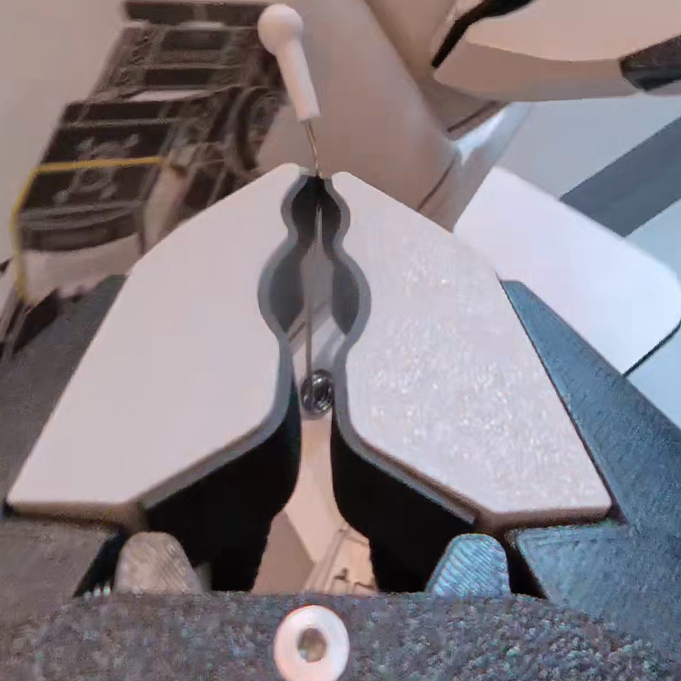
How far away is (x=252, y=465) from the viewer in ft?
0.238

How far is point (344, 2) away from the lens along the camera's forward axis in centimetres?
14.2

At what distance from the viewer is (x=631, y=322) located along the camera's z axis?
1.022 feet

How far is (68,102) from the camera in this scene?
0.109 metres

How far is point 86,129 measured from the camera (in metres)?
0.112

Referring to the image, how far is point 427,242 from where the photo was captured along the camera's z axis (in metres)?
0.102

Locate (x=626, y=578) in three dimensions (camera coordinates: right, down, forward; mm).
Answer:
(26, 21, 64)

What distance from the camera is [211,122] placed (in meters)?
0.127

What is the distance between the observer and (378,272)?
0.096 m

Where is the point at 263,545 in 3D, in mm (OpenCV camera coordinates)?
(-38, 92, 316)

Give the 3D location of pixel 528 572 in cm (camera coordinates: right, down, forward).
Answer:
(1.8, 2.1, 6.5)

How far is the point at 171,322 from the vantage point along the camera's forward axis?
86 mm
